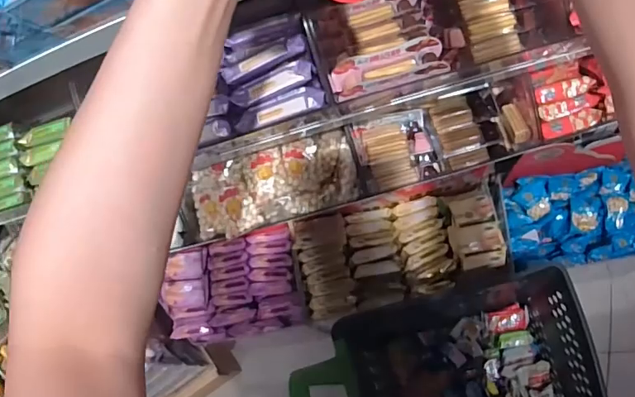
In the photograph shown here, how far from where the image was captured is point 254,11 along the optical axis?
630 mm

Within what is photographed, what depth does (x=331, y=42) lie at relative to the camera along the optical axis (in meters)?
0.653

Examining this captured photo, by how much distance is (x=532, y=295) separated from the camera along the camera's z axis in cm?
115.7

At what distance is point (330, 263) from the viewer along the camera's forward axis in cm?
118.5

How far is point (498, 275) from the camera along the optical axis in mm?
1077

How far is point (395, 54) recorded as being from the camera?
0.600 meters

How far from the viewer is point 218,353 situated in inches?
56.20

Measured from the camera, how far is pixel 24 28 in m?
0.399

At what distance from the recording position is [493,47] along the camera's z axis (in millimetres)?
596
